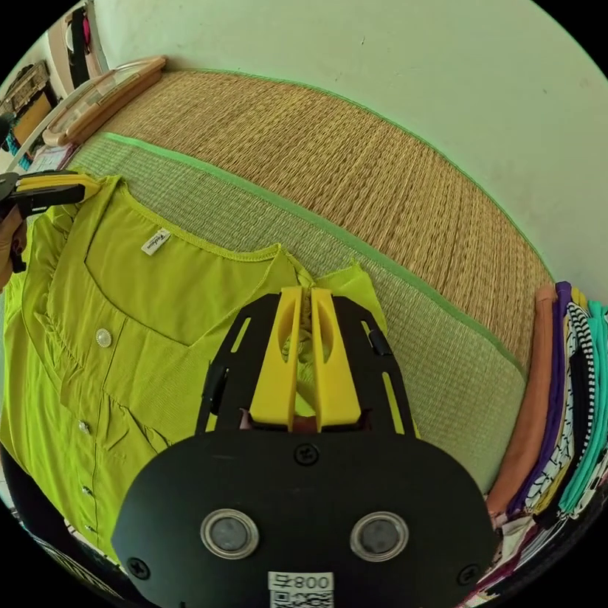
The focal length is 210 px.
What distance is pixel <464, 220> from the camera at?
[1] 52 cm [2] 30 cm [3] 17 cm
2
From the camera's point of view, is pixel <448, 132> more than 60 cm away?
[1] Yes [2] No
2
Taking pixel <170, 229> as the closer one, how much farther is pixel <423, 179>?
[1] 6 cm [2] 14 cm
1
